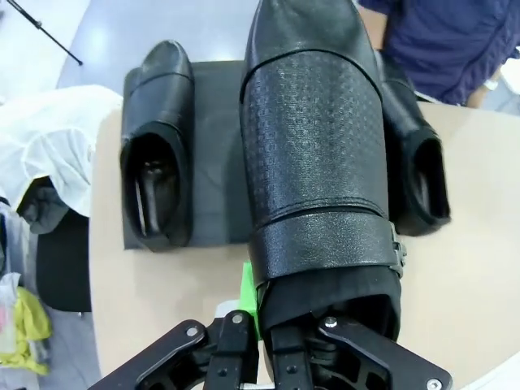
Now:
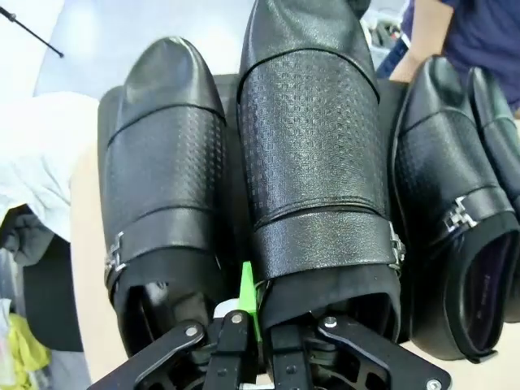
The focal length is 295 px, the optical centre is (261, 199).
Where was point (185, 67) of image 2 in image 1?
[174, 56]
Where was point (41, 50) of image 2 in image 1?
[62, 55]
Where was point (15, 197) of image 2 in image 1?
[41, 168]
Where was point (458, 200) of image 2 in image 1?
hidden
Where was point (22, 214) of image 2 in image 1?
[44, 187]
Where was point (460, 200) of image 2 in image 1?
hidden
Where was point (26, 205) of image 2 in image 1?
[48, 177]
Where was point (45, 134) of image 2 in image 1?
[73, 115]
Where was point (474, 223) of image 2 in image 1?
hidden
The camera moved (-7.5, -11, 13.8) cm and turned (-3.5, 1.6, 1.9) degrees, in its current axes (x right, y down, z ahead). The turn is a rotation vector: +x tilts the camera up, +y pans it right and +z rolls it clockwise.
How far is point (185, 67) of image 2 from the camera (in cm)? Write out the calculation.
Match in image 1: (174, 56)
Lens distortion: too large to triangulate
Estimated depth ≈ 19.1 cm
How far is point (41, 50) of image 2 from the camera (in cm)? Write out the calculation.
Match in image 1: (62, 55)
Lens distortion: too large to triangulate
Estimated depth ≈ 137.8 cm
